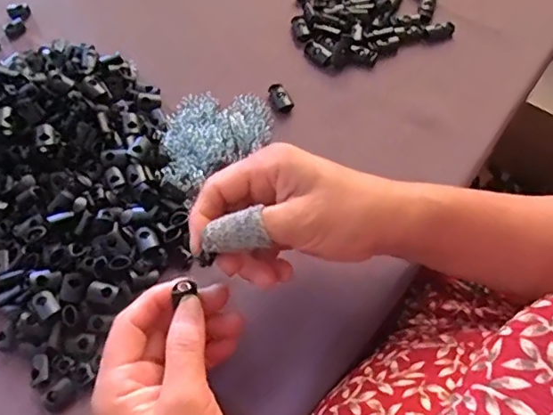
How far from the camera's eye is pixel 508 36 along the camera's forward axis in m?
0.485

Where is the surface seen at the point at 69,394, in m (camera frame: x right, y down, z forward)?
(-0.132, 0.120, 0.340)

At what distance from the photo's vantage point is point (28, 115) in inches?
16.63

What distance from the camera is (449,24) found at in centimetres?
48.6

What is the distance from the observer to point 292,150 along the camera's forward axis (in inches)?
12.33

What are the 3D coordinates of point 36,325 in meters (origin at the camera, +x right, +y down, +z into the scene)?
(-0.159, 0.078, 0.351)

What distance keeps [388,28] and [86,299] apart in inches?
13.86

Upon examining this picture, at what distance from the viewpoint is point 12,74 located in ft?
1.422

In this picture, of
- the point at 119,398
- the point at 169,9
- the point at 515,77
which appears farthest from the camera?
the point at 169,9

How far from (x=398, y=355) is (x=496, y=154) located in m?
0.821

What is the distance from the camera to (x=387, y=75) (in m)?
0.471

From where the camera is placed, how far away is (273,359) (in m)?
0.352

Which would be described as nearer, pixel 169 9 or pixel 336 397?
pixel 336 397

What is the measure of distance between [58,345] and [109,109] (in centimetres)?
19.7

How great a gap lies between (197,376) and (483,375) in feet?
0.458

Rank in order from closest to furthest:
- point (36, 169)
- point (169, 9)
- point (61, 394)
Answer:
1. point (61, 394)
2. point (36, 169)
3. point (169, 9)

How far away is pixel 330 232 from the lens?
11.69 inches

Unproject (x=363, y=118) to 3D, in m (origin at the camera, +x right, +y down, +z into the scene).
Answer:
(0.075, -0.076, 0.453)

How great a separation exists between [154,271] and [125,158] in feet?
0.321

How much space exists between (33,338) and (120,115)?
192 millimetres

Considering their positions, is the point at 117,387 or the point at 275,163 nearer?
the point at 117,387

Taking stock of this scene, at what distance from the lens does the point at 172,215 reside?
391 millimetres

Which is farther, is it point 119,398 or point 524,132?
point 524,132
